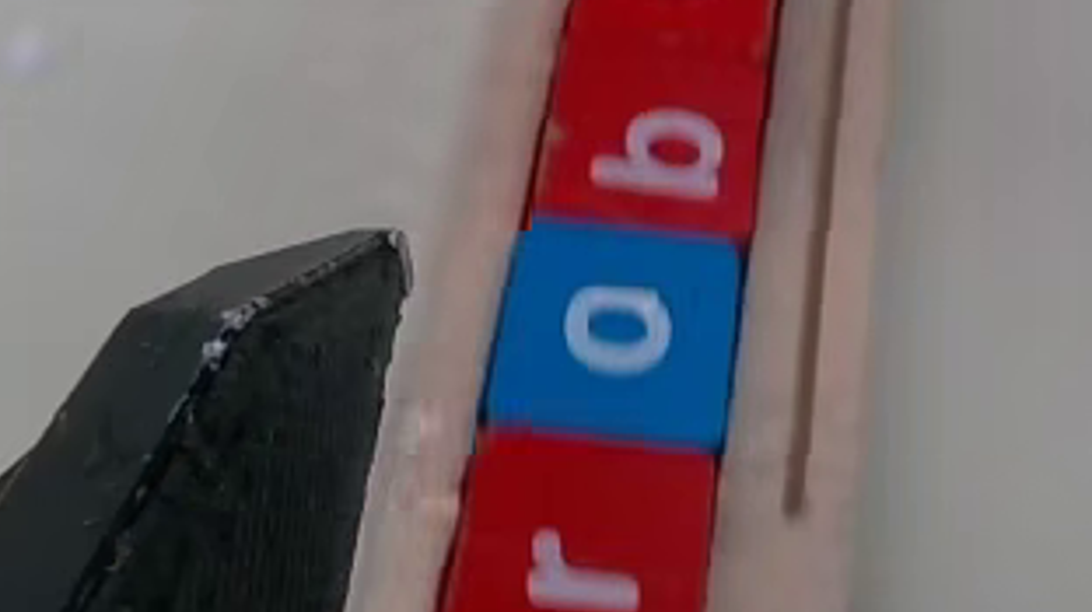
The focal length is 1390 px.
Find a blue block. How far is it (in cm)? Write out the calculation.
Pixel: (621, 316)
Endpoints: (502, 318), (731, 346)
Apparent size = sqrt((731 - 502)^2 + (346 - 318)^2) = 231 px
Actual size: about 2.9 cm
Distance from the camera = focal length * actual size / apparent size = 1390 * 2.9 / 231 = 17.5 cm
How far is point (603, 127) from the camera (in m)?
0.194
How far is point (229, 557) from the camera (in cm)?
7.0
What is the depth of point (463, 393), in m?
0.174
